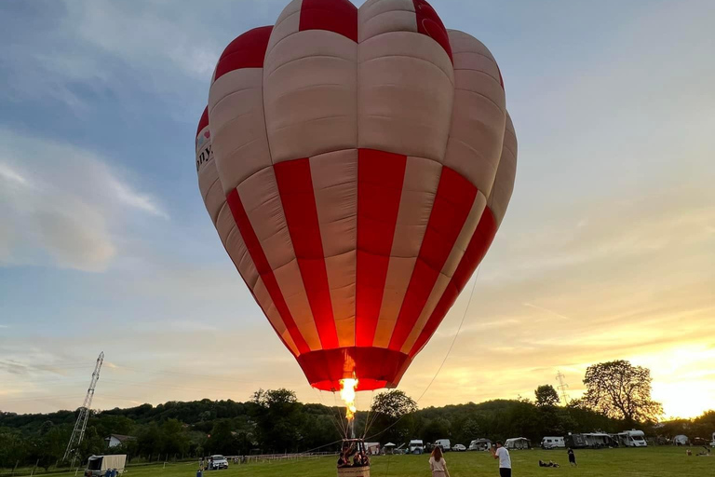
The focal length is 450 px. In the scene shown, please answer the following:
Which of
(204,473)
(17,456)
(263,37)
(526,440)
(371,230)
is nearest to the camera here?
(371,230)

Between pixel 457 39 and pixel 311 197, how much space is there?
4.72 m

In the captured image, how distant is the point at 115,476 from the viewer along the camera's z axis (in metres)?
22.0

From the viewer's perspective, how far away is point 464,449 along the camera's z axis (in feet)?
162

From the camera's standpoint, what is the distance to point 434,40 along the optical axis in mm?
7820

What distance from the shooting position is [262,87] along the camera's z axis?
313 inches

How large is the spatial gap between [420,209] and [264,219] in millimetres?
2614

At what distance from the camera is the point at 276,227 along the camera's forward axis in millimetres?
7535

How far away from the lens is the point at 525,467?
739 inches

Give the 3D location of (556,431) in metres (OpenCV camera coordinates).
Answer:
(21.90, 21.29, 49.47)

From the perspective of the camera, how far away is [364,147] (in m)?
7.09

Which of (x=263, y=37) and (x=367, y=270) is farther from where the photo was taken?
(x=263, y=37)

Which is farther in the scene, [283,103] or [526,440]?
[526,440]

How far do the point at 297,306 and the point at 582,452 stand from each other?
109ft

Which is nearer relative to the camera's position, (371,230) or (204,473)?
(371,230)

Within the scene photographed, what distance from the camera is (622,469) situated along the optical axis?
628 inches

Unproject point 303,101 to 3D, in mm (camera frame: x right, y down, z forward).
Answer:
(-853, -2189, 7156)

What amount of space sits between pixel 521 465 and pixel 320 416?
46643mm

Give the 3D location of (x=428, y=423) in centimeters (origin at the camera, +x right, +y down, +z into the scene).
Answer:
(1016, 2637, 6406)

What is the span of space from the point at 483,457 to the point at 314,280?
26.6 metres

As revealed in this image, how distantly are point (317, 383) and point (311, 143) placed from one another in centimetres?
402

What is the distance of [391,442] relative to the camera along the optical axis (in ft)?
210

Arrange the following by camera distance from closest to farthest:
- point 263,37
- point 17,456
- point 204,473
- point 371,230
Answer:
point 371,230
point 263,37
point 204,473
point 17,456
